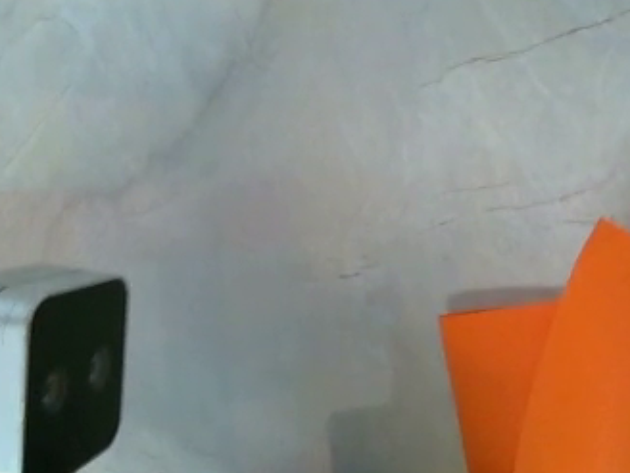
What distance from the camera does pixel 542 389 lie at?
138 mm

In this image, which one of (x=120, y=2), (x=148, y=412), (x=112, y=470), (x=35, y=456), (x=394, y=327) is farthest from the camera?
(x=112, y=470)

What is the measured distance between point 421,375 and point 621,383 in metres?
0.07

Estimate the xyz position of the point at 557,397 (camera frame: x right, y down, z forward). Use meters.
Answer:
(0.044, 0.029, 0.134)

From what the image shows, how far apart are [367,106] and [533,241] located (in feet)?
0.18

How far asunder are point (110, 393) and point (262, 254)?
0.07 m

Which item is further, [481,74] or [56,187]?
[56,187]

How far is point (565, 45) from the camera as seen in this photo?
0.14 meters

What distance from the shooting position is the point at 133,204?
288 millimetres

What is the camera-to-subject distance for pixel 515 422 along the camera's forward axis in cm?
16.2

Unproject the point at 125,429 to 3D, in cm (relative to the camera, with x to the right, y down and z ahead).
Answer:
(-8.0, 8.1, 31.8)

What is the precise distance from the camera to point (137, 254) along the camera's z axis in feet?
0.96

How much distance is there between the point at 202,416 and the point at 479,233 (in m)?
0.14

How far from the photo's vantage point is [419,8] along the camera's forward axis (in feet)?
0.56

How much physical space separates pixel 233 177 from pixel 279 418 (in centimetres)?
7.5

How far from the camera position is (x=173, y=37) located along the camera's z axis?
0.832 ft

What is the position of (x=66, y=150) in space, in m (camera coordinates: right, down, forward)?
(-0.109, -0.037, 0.332)

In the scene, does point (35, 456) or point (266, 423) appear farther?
point (266, 423)

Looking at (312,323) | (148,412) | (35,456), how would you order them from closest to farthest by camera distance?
(35,456) < (312,323) < (148,412)

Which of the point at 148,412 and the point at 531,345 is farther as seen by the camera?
the point at 148,412

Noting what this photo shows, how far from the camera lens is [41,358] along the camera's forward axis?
15.0 centimetres

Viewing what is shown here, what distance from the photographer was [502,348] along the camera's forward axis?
0.532ft

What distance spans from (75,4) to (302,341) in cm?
17.9
